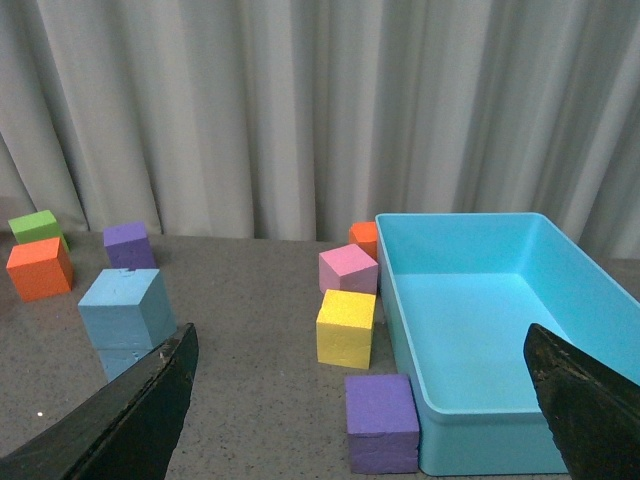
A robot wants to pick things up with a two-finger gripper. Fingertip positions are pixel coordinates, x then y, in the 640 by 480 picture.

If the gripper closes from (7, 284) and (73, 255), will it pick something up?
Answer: Yes

